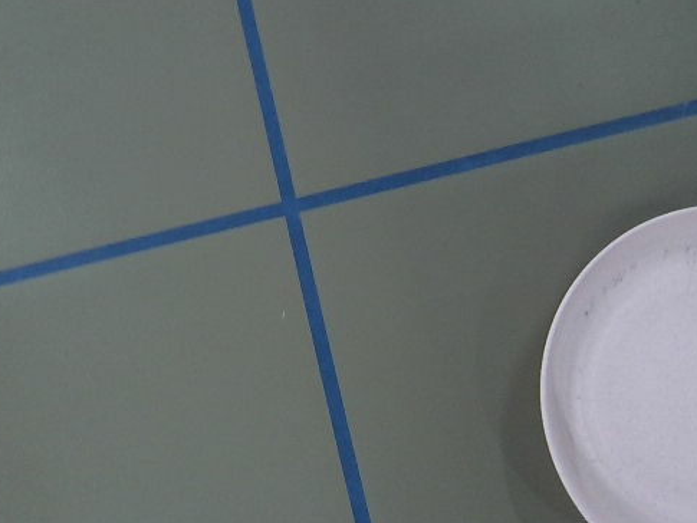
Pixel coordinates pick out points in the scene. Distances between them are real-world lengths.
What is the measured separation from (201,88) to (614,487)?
14.54 inches

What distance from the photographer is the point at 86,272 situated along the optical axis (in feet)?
1.45

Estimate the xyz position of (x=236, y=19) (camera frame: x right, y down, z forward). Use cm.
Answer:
(-7.8, -16.7, 46.3)

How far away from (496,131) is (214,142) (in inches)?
7.44

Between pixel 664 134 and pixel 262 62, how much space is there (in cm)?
27.3

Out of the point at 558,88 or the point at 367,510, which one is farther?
the point at 558,88

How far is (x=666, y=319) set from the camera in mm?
430

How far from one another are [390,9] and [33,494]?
400 millimetres

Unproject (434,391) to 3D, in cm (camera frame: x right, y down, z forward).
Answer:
(5.5, 8.4, 42.9)

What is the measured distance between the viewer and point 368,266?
440 millimetres

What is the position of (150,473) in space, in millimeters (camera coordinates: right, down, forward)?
(-128, 137, 423)

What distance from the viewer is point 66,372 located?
1.418ft

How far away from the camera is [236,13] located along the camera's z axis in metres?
0.46

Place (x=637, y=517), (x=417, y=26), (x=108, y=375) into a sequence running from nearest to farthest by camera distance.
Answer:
(x=637, y=517)
(x=108, y=375)
(x=417, y=26)

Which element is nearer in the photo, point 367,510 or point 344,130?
point 367,510

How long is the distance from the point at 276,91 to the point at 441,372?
0.22m

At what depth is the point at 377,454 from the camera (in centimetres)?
42.4

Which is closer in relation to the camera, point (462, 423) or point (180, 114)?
point (462, 423)

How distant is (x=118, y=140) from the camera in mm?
454

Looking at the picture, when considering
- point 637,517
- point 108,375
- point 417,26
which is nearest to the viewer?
point 637,517

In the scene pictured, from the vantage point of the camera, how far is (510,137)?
451mm

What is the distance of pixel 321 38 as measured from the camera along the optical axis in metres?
0.46

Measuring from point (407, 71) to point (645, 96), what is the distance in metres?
0.16
